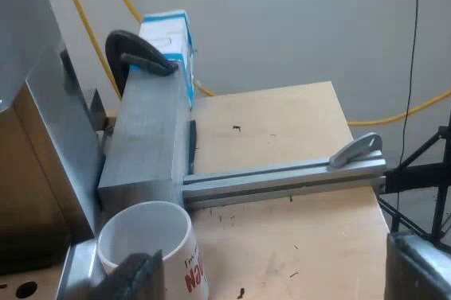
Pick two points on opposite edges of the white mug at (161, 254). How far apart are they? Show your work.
Physical span ≈ 11.6 cm
Opposite edges: (116, 214), (207, 296)
Span in pixels = √((207 − 116)² + (296 − 214)²) = 122 px
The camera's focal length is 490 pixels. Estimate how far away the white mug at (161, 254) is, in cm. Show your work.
Distance = focal length × physical span ÷ span in pixels = 490 × 11.6 ÷ 122 = 46.6 cm
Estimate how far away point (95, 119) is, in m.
0.69
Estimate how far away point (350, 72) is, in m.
1.30
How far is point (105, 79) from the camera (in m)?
1.25
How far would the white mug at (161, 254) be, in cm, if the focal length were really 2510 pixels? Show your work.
Distance = focal length × physical span ÷ span in pixels = 2510 × 11.6 ÷ 122 = 238.7 cm
